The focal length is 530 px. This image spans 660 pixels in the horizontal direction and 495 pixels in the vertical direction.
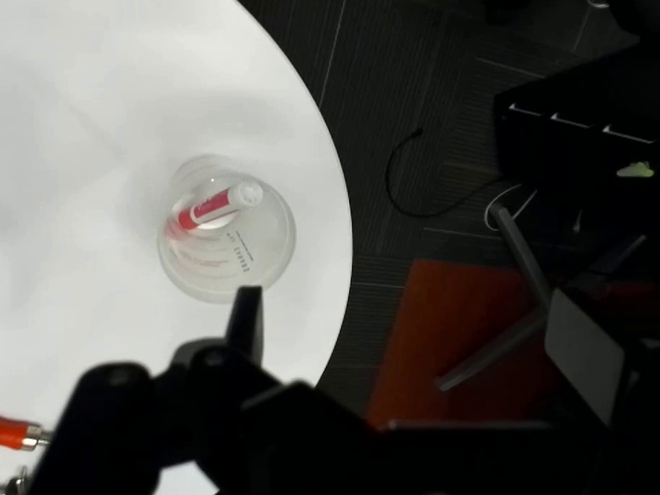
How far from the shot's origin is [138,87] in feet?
1.297

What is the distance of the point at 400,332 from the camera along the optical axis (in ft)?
5.062

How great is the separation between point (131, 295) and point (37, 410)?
0.141 metres

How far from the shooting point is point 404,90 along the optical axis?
125.7 centimetres

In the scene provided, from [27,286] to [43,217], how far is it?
0.063m

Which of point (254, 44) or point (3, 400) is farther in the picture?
point (3, 400)

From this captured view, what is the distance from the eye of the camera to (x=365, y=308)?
146.3cm

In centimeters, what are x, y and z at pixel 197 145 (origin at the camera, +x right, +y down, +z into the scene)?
(-10.8, -8.3, 42.7)

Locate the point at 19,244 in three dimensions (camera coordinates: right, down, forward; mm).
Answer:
(-248, -2, 411)

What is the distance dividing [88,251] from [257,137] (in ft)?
0.556

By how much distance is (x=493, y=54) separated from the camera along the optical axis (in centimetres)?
129.7

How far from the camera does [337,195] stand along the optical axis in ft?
1.587

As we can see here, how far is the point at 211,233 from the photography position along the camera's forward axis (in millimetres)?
445

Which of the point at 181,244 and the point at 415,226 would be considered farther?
the point at 415,226

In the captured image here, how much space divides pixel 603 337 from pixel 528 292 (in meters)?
1.616

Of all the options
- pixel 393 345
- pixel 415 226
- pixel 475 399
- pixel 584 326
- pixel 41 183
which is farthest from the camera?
pixel 475 399

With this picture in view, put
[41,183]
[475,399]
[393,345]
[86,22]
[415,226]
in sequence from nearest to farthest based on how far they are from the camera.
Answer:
[86,22] < [41,183] < [415,226] < [393,345] < [475,399]

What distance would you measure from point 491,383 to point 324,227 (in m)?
1.442

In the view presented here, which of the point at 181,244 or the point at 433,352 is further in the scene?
the point at 433,352

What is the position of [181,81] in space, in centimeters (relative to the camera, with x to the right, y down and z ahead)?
(-11.5, -12.8, 40.3)

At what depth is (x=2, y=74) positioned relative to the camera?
1.190 feet

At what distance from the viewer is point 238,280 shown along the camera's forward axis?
15.14 inches

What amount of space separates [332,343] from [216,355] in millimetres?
437
